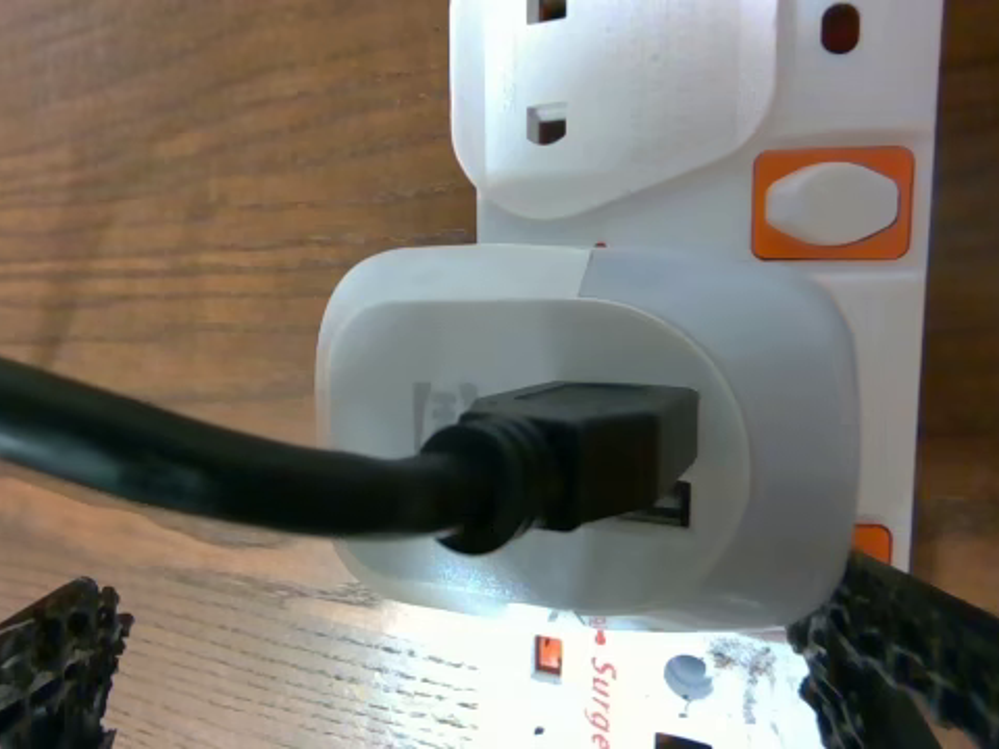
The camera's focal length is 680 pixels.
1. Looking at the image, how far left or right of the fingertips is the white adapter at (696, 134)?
Looks like 39 mm right.
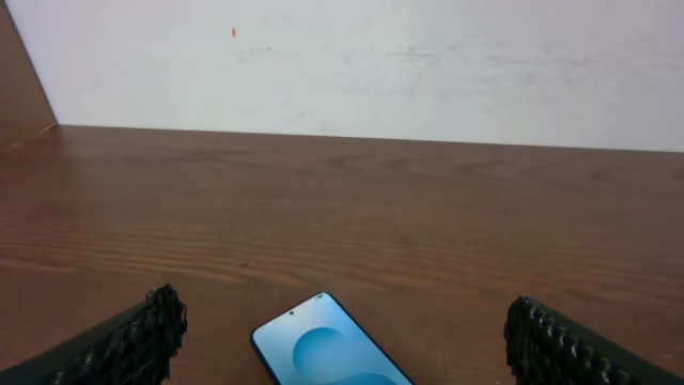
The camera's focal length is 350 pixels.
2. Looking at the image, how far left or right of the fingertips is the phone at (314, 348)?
Looks like 21 mm left.
